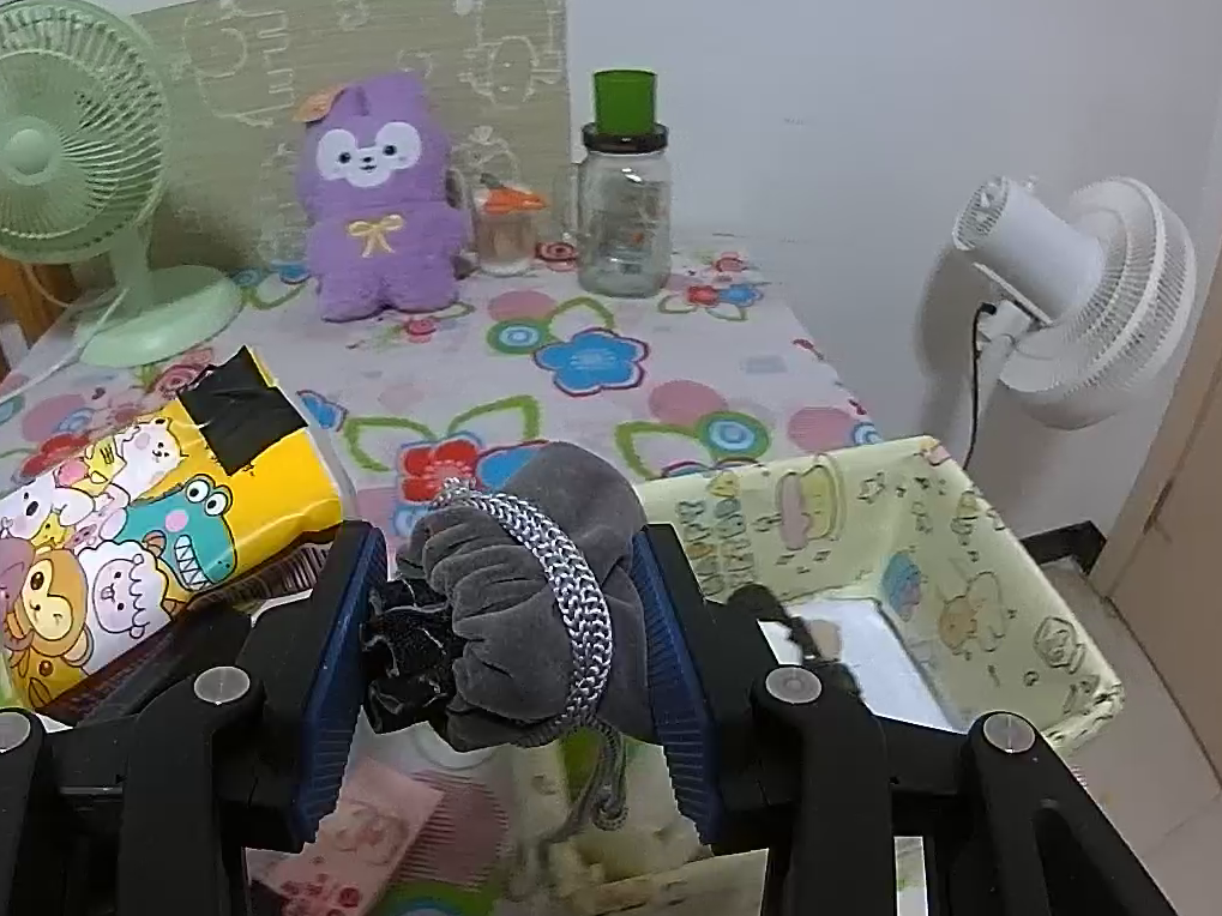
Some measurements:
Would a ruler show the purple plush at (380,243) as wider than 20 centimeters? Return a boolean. False
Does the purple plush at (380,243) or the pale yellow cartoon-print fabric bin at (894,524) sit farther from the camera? The purple plush
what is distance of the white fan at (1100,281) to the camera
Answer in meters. About 0.561 meters
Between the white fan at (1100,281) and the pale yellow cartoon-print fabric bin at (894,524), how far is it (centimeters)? About 52.0 centimeters
